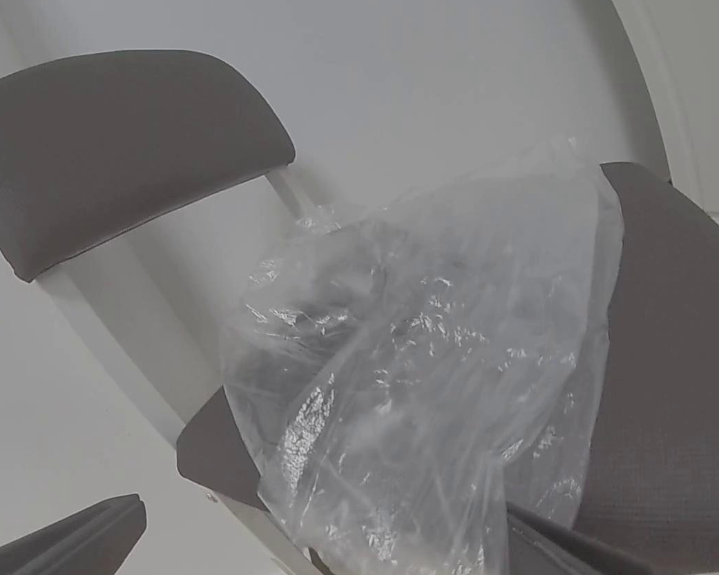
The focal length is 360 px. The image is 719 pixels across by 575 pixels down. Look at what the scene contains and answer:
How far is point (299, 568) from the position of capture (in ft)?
1.052

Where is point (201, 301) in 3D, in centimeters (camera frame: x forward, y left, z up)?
(59.5, 28.0, -2.2)

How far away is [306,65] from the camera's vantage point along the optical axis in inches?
23.50

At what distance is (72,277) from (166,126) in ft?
0.602

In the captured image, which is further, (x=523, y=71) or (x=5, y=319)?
(x=523, y=71)

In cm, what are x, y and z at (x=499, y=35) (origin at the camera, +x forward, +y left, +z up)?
(71.0, -32.9, 56.9)

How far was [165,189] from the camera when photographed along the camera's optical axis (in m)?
0.301

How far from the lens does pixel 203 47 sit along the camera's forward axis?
0.532 metres

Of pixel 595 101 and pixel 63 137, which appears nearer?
pixel 63 137

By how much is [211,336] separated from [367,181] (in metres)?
0.408

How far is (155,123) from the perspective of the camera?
309mm

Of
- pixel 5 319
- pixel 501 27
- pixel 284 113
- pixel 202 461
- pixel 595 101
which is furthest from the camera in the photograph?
pixel 595 101

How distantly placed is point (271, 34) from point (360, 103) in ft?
0.679

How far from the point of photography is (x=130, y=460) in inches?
13.04

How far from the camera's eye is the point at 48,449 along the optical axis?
296 millimetres

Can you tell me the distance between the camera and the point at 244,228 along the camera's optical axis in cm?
60.4

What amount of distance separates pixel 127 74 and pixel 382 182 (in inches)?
18.55

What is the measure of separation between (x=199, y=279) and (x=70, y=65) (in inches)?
15.72

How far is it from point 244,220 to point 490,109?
0.568 m

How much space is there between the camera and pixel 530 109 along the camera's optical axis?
76.5 cm

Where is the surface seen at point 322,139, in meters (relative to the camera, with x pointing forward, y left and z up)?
(0.628, 0.062, 0.270)

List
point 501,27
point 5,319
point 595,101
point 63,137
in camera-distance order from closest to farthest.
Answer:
point 63,137 < point 5,319 < point 501,27 < point 595,101

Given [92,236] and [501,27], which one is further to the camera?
[501,27]
